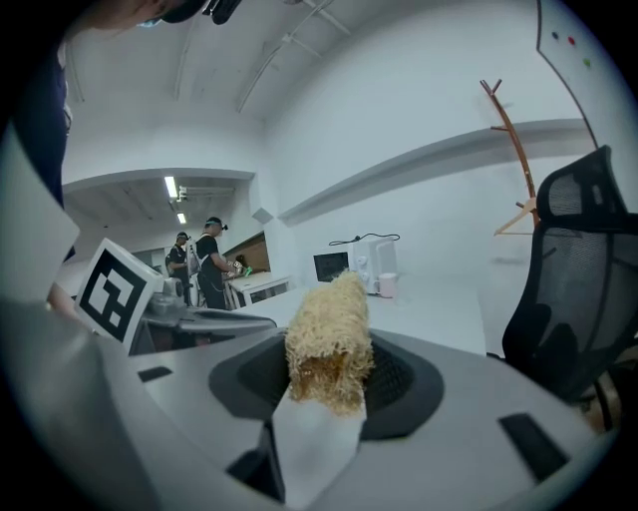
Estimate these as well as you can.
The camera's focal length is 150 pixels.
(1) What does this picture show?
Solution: A wide-angle view from a gripper shows a shaggy straw-coloured object in front of a white table with a microwave, with a black chair and a wooden coat stand to the right and people working in the background.
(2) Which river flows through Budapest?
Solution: The Danube flows through Budapest.
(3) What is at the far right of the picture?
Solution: It is a black office chair with a mesh back.
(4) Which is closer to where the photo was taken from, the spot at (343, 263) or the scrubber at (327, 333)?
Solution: scrubber at (327, 333)
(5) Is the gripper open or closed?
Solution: It looks closed around a straw-coloured, fibrous object.
